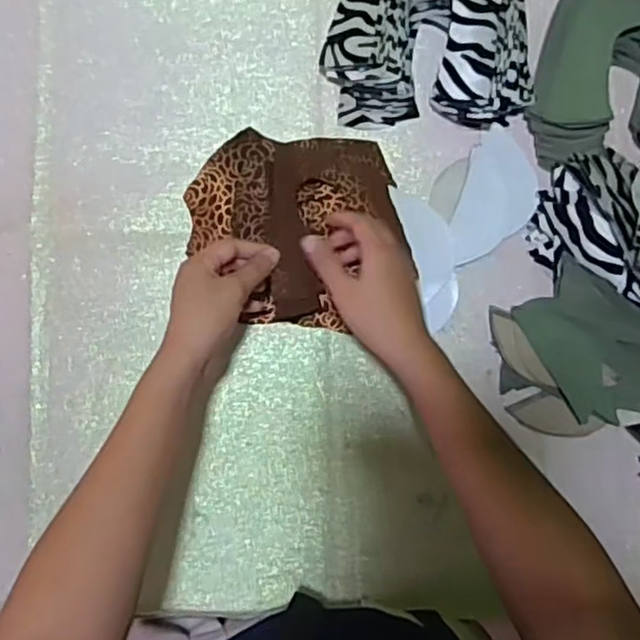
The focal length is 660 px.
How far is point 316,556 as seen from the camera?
56.7cm

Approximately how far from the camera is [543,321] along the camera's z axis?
567mm

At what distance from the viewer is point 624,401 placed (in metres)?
0.580

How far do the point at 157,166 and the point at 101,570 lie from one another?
35.8cm

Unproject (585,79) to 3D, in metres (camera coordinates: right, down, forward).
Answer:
(0.232, -0.211, 0.581)

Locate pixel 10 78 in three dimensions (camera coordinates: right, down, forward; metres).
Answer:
(-0.282, -0.220, 0.594)

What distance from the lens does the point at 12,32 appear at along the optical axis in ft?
1.964

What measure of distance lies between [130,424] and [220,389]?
0.160 meters

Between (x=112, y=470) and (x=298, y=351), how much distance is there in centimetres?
21.8

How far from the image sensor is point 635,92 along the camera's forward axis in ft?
2.024

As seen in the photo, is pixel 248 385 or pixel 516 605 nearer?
pixel 516 605

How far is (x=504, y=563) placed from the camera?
41.7 cm

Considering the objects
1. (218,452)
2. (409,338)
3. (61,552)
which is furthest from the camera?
(218,452)

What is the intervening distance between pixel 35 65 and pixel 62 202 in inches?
5.15

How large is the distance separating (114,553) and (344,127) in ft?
1.339

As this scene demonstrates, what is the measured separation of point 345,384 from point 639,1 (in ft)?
1.390

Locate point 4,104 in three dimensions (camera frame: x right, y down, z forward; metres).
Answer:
(-0.287, -0.196, 0.591)

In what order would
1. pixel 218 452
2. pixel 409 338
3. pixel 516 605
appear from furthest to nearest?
pixel 218 452 → pixel 409 338 → pixel 516 605

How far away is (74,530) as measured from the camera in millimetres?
378

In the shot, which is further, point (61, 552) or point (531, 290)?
point (531, 290)

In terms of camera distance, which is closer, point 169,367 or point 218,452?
point 169,367

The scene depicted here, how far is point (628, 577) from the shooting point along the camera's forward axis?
1.910ft

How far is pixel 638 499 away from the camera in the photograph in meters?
0.581
